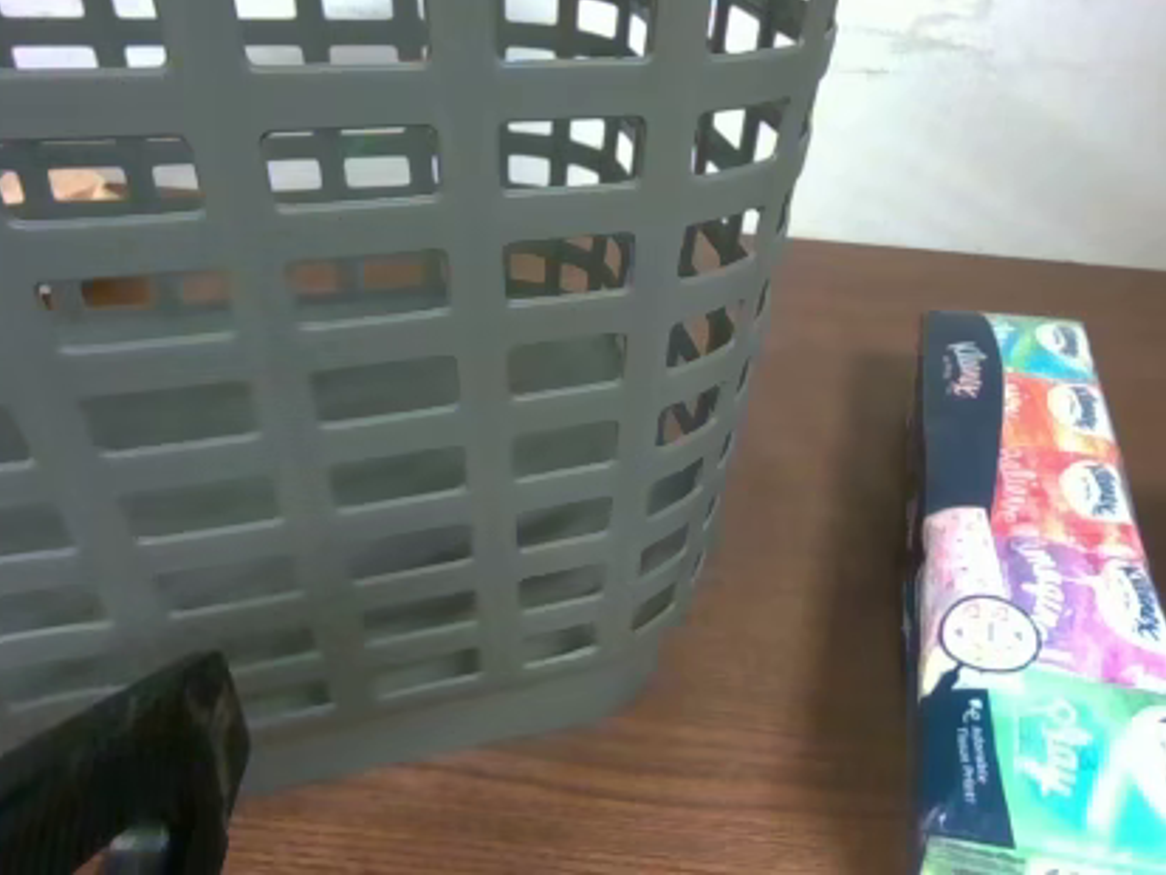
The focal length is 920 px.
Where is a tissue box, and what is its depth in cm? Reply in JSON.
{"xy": [1043, 653], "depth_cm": 24.5}
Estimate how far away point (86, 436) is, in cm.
16.4
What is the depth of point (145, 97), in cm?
13.1
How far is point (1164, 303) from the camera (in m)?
0.58
